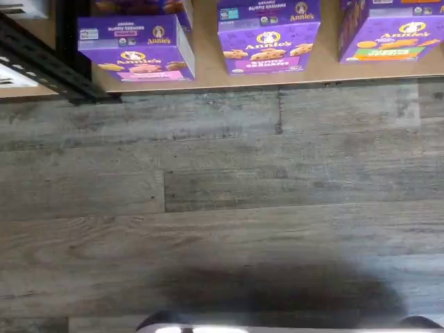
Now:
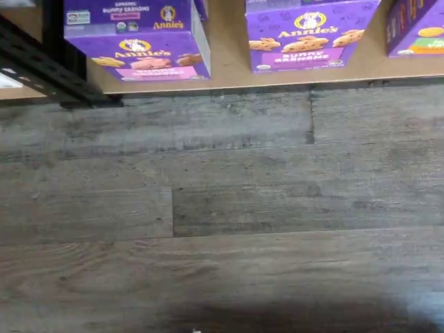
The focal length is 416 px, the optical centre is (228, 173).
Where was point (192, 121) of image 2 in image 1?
[180, 115]
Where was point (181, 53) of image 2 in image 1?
[169, 61]
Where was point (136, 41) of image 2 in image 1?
[134, 53]
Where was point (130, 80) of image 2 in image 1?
[128, 81]
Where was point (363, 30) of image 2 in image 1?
[311, 44]
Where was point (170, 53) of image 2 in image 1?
[160, 61]
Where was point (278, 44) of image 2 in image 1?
[246, 54]
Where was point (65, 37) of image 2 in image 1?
[79, 50]
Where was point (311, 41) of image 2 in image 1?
[272, 52]
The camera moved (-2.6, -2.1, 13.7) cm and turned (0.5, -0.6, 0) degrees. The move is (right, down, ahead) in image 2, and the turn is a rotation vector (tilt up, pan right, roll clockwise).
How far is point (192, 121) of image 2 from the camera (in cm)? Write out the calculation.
Match in image 1: (180, 115)
Lens distortion: small
Without the rotation = (180, 115) rotated by (-0.5, 0.6, 0) degrees = (184, 119)
Parallax in x = 184 - 192 = -8 px, too small to triangulate
Depth ≈ 70.8 cm
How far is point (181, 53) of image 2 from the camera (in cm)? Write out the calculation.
Match in image 1: (169, 61)
Lens distortion: small
Without the rotation = (169, 61) rotated by (-0.5, 0.6, 0) degrees = (174, 65)
Parallax in y = 65 - 53 = 12 px
Pixels from centre = 65 - 173 = -108 px
Depth = (focal length · move down - pixels from centre · move ahead) / parallax = (416 · (-2.1) - (-108) · 13.7) / 12 = (-873.6 - (-1479.6)) / 12 = 606 / 12 = 50.5 cm
